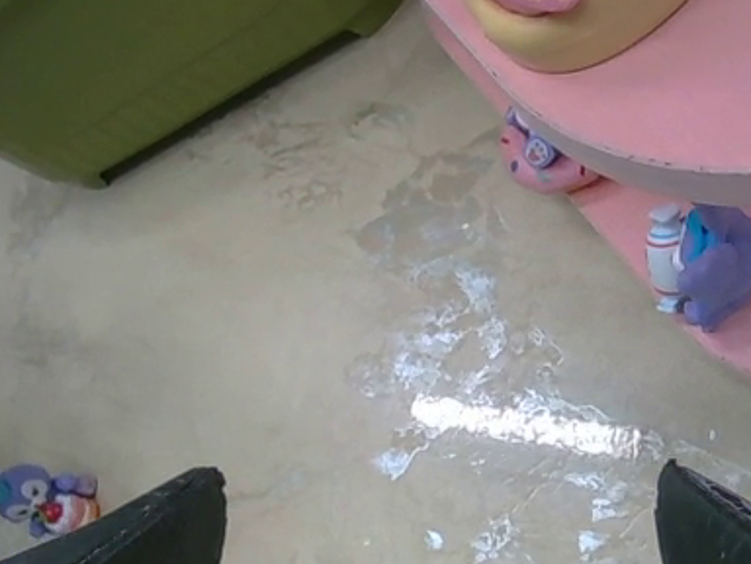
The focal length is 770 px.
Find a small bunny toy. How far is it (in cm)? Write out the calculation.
Location: (57, 504)
Edge pixels: (13, 520), (24, 465)
Span in the image = √((24 − 13)² + (520 − 465)²) = 56 px
Actual span ≈ 3.5 cm
Distance = focal length × actual span ÷ span in the image = 770 × 3.5 ÷ 56 = 48.1 cm
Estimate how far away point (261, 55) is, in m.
0.48
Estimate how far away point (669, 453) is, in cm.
33.1
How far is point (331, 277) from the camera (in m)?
0.45
